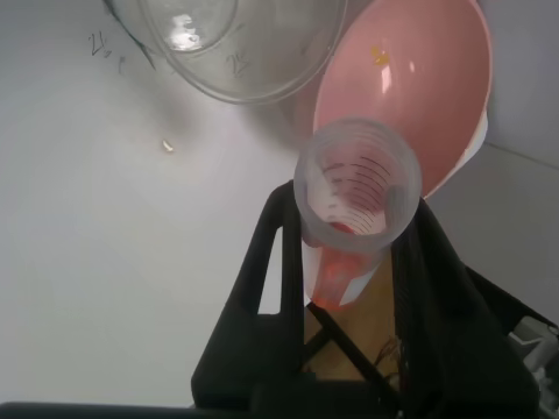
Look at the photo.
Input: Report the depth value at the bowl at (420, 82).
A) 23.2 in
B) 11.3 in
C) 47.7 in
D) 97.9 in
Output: B)
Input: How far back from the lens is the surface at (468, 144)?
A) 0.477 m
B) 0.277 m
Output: B)
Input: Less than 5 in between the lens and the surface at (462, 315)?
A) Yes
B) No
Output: A)
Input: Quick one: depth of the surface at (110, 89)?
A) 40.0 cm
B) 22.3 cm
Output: B)
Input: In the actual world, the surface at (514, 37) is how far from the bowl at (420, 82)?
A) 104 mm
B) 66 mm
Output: A)
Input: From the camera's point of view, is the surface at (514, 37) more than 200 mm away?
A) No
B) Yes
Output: B)
